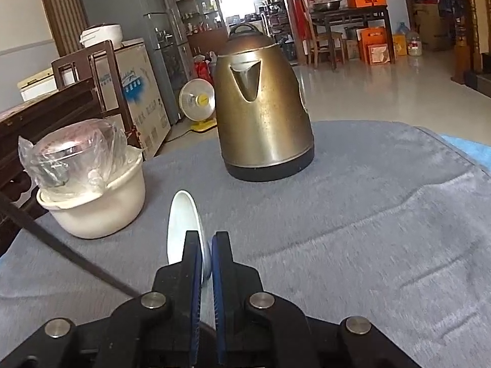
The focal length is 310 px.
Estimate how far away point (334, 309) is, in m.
0.233
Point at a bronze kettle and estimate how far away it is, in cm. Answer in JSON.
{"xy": [264, 123], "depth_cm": 43.3}
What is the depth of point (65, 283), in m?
0.350
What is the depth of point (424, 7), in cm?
323.7
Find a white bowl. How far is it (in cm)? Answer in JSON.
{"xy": [87, 217], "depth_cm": 40.0}
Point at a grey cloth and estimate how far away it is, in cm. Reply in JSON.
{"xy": [395, 230], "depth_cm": 28.8}
